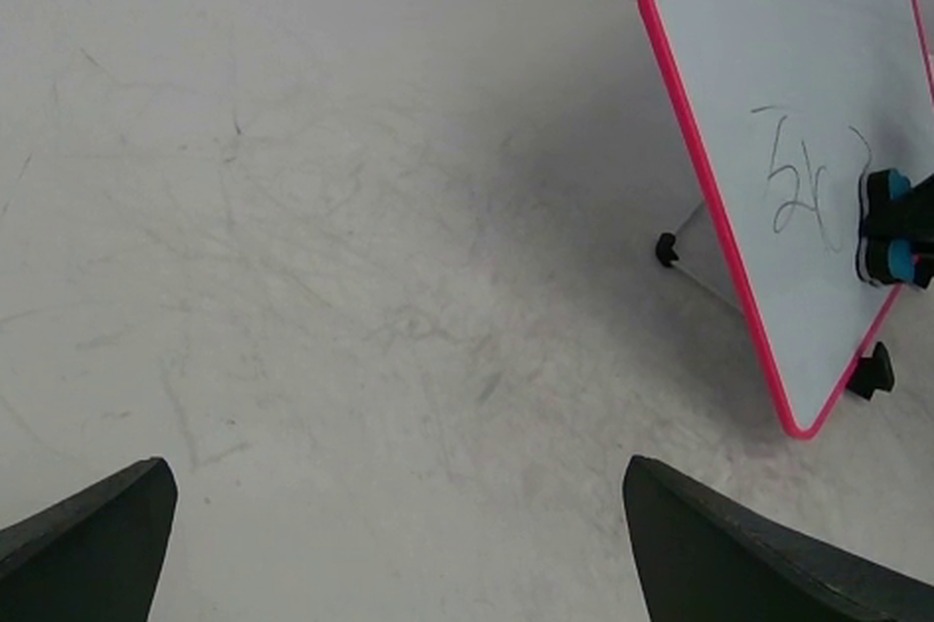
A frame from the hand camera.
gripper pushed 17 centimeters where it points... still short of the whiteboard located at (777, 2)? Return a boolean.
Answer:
True
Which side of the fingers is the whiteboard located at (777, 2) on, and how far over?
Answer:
20.7 centimeters right, approximately.
